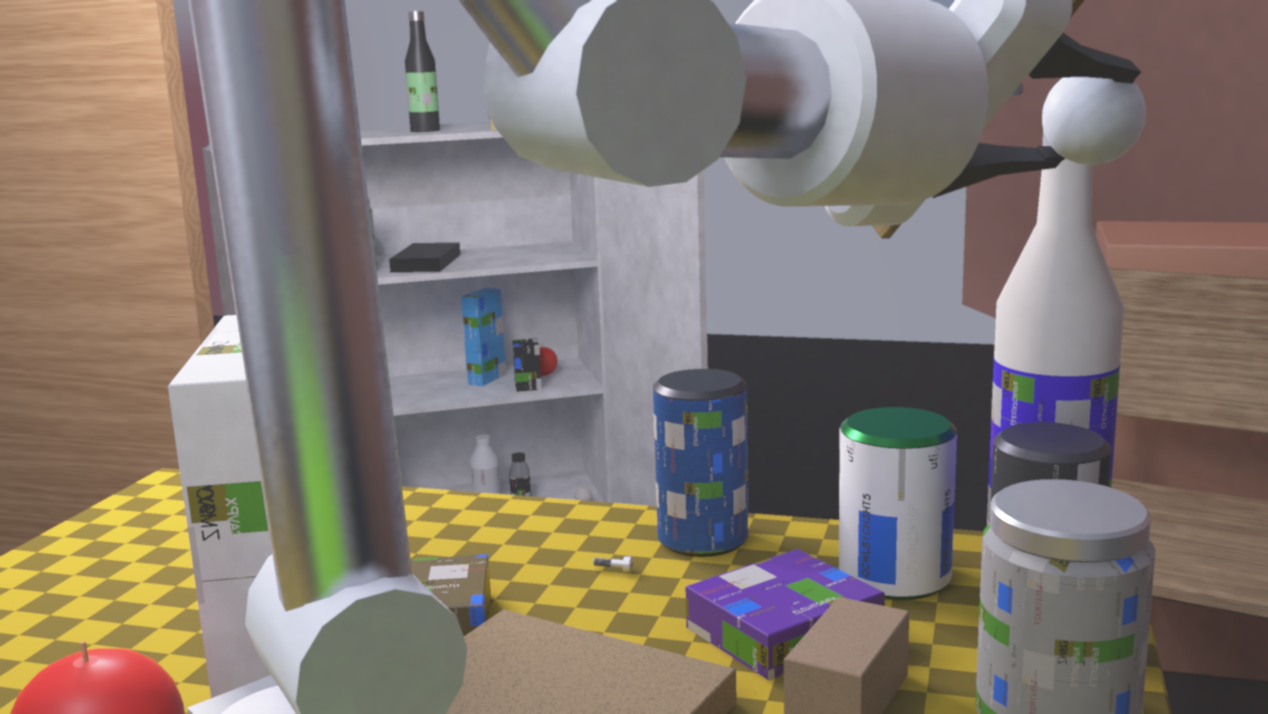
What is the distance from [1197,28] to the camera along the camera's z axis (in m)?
3.98

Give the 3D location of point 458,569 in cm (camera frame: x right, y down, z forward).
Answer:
(-11.3, 13.7, 80.1)

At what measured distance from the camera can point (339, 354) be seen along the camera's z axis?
1.125 ft

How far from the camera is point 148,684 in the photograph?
0.60 m

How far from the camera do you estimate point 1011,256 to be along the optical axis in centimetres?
519.8

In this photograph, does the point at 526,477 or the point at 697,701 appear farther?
the point at 526,477

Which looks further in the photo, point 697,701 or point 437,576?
point 437,576

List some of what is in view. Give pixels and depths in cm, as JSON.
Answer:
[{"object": "bolt", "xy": [616, 564], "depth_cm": 85.5}]

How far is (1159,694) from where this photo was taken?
0.68 m

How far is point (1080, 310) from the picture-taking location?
0.74 m

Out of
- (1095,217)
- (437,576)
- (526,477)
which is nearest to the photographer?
(437,576)

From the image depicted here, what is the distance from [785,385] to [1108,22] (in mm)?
1726

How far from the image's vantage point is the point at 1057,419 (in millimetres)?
763

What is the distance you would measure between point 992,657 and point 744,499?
27.1 cm

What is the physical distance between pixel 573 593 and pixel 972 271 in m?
4.97

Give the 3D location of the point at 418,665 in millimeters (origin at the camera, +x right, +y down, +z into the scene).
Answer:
(-64, 91, 367)

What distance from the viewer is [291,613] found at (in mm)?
365

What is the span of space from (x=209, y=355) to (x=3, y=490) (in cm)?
165.5
